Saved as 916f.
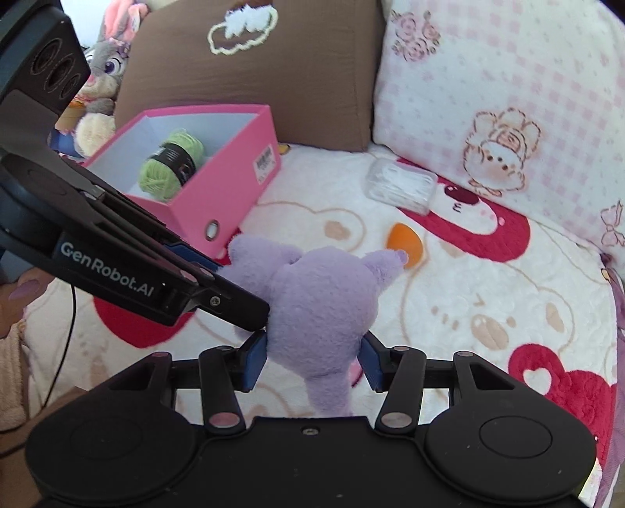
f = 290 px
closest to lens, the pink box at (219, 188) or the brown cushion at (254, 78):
The pink box
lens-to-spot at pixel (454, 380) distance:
3.0 inches
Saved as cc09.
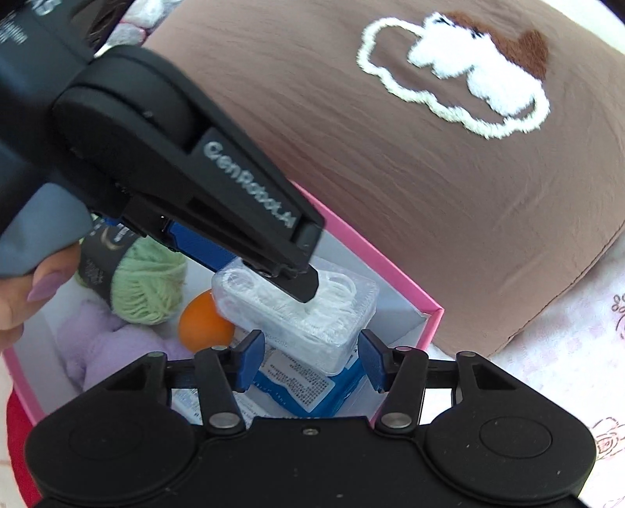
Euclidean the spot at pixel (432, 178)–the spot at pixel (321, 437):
8.5 inches
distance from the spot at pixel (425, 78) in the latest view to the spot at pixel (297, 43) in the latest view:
5.2 inches
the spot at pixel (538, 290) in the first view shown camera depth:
10.6 inches
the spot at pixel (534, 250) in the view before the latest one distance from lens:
11.8 inches
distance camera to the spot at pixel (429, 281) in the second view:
10.3 inches
